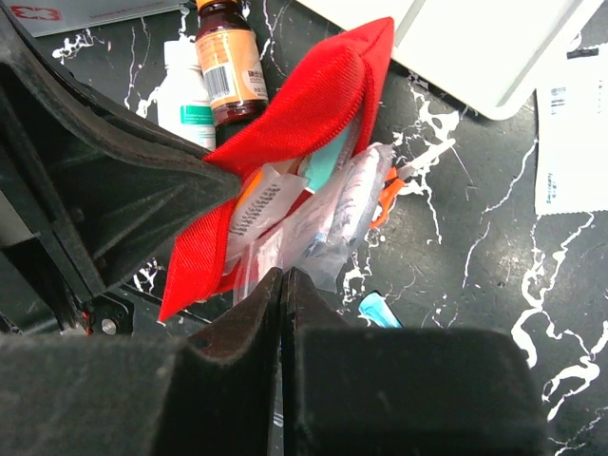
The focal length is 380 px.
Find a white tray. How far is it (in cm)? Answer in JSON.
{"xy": [494, 47], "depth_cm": 23.9}
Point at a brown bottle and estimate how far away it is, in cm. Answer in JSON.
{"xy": [228, 62], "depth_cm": 25.8}
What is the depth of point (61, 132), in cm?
10.1
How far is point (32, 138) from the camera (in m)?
0.096
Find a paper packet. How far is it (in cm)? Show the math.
Location: (570, 133)
Edges: (571, 58), (571, 212)
Span in the image = 212 − 58 = 154 px
Real span ≈ 9.7 cm
Depth = focal length × real span / span in the image = 380 × 9.7 / 154 = 23.9 cm
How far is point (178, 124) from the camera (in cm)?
28.2
